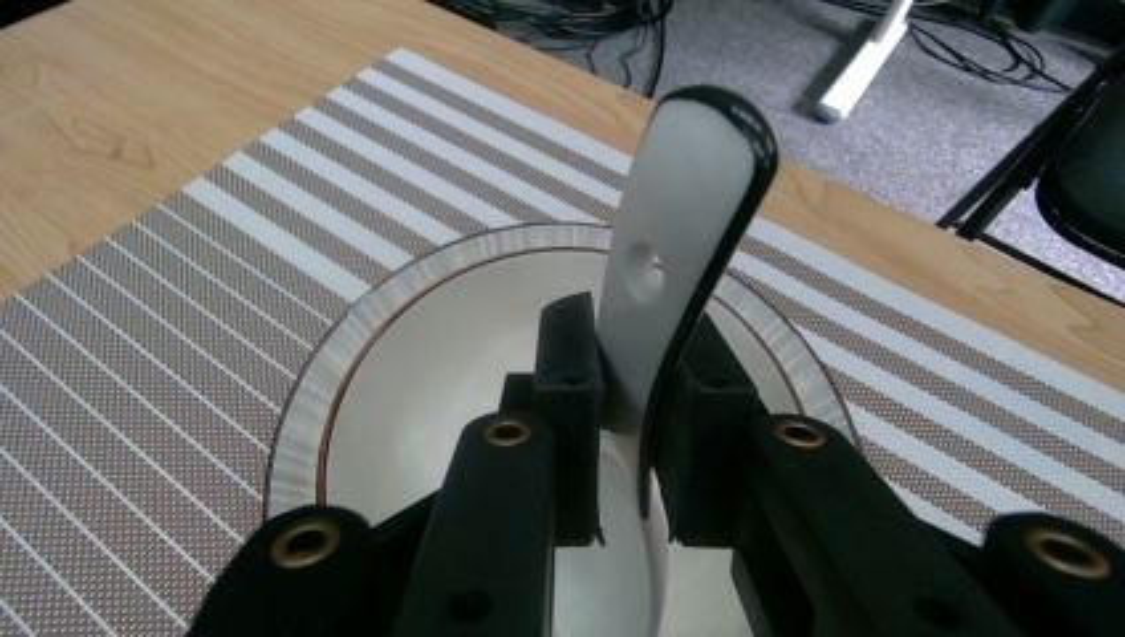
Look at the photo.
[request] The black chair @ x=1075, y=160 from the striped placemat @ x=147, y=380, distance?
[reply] Somewhere around 80.6 cm.
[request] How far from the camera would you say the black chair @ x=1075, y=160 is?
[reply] About 59.3 cm.
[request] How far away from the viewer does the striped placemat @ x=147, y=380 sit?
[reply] 21.4 cm.
